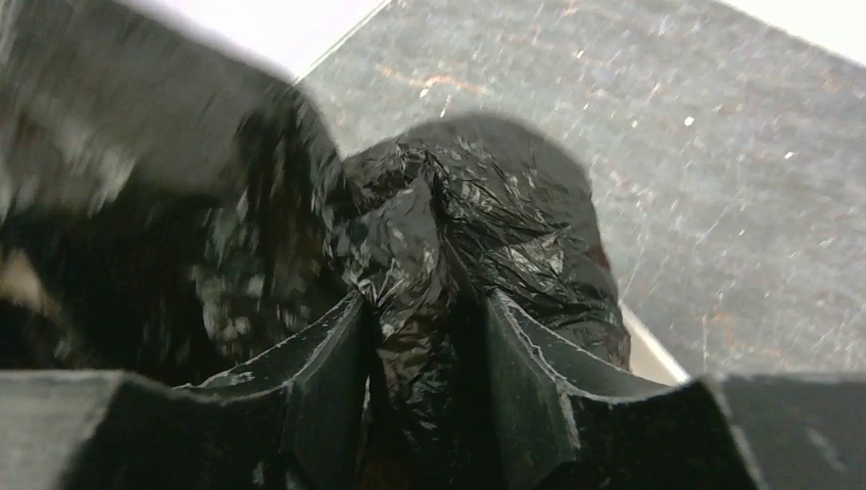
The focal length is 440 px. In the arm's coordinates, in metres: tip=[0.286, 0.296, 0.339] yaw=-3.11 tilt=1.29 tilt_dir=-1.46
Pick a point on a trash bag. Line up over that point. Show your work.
Trash bag: pixel (467, 191)
Spot straight below the gripper: (426, 296)
Error right in the image ≈ 0.016 m
Error up in the image ≈ 0.036 m
Image right, in the arm's axes = (cos(yaw), sin(yaw)) = (cos(-3.11), sin(-3.11)) = (-1.000, -0.032)
Image up, in the arm's axes = (-sin(yaw), cos(yaw)) = (0.032, -1.000)
Move = error right * image right + error up * image up = 0.016 * (-1.000, -0.032) + 0.036 * (0.032, -1.000) = (-0.015, -0.037) m
Goal = tip + move = (0.286, 0.296) + (-0.015, -0.037) = (0.271, 0.259) m
Distance to move = sqrt((-0.015)^2 + (-0.037)^2) = 0.040 m
Lined up to begin with (within 0.02 m)? 0.040 >= 0.02, so no
